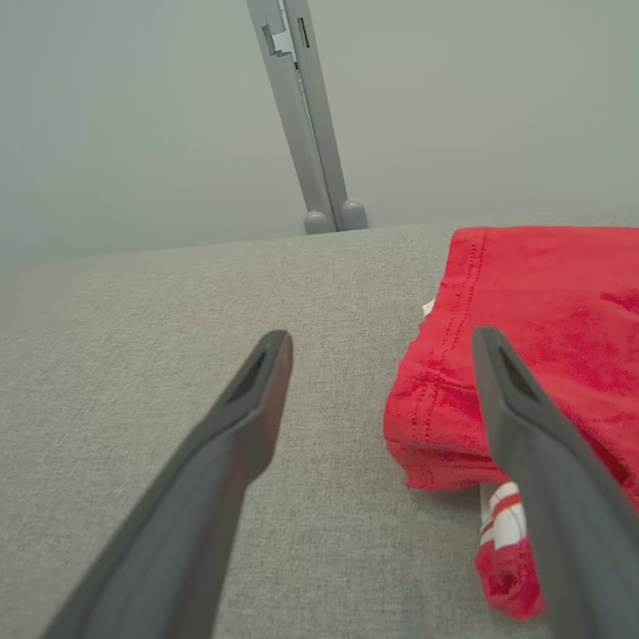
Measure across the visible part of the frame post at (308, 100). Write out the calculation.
Real span ≈ 6.9 cm
Edges: (277, 109), (327, 96)
Span in the image = √((327 - 277)² + (109 - 96)²) = 52 px
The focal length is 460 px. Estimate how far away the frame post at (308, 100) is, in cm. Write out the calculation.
Distance from the camera = focal length × real span / span in the image = 460 × 6.9 / 52 = 61.0 cm
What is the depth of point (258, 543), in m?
0.20
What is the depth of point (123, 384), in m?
0.29
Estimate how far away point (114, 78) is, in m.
0.60
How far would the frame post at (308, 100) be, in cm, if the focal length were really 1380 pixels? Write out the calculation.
Distance from the camera = focal length × real span / span in the image = 1380 × 6.9 / 52 = 183.1 cm
